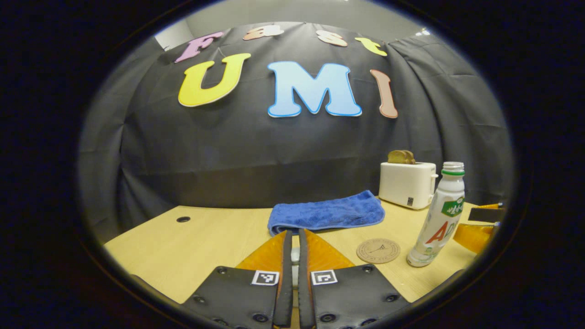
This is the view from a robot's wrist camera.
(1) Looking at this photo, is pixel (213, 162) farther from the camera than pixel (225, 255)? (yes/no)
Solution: yes
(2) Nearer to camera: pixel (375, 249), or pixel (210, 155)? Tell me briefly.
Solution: Looking at pixel (375, 249) and pixel (210, 155), the camera sits closer to pixel (375, 249).
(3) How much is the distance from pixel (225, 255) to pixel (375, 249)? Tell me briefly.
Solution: Straight-line distance, pixel (225, 255) to pixel (375, 249): 32.7cm.
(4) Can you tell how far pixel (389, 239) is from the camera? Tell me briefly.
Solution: The distance from the camera to pixel (389, 239) is 26.2cm.
